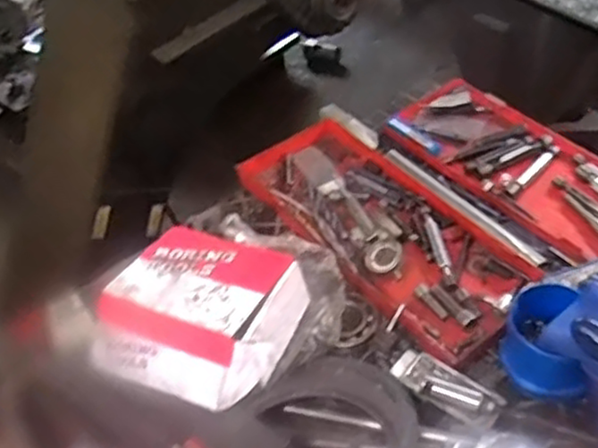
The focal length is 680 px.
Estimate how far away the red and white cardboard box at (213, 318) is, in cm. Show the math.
Edges: (103, 286), (283, 354)
Actual size ≈ 18.1 cm
Size in the image = √((283 − 103)² + (354 − 286)²) = 192 px
Depth = focal length × actual size / size in the image = 680 × 18.1 / 192 = 64.1 cm
